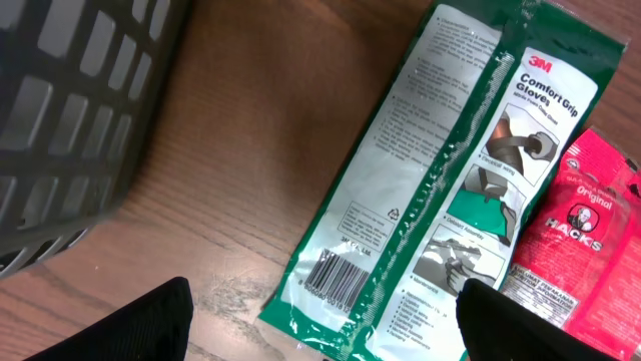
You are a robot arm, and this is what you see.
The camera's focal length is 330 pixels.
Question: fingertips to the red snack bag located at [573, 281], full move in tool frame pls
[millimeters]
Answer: Move the gripper 164 millimeters right, 78 millimeters down and 89 millimeters forward.

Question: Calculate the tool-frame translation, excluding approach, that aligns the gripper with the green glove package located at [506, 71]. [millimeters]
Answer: Shift 129 millimeters right and 42 millimeters up.

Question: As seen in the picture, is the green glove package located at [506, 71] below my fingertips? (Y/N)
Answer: N.

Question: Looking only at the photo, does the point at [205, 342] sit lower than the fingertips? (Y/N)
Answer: Y.

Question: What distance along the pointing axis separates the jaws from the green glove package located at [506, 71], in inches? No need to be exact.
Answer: Around 7 inches to go.

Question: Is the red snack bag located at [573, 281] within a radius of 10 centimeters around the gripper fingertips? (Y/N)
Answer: N

